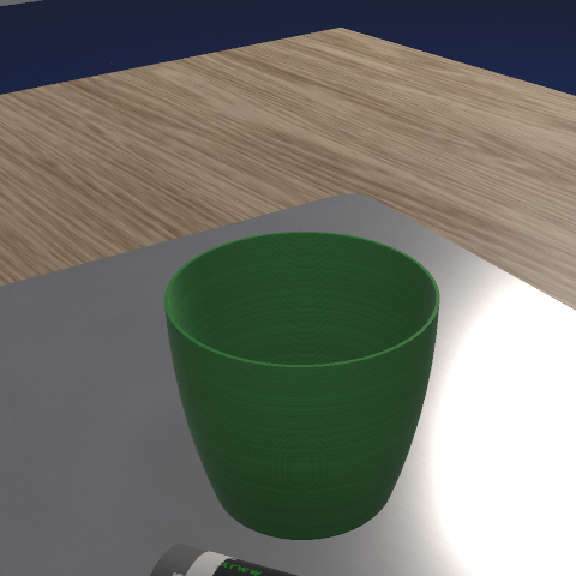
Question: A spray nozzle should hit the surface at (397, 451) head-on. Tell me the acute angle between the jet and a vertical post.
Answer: 79°

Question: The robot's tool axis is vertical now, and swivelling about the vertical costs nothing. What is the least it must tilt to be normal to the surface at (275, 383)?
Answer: 89°

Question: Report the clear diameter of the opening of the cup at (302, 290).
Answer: 3.3 inches

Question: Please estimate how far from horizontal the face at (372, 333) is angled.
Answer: 82°

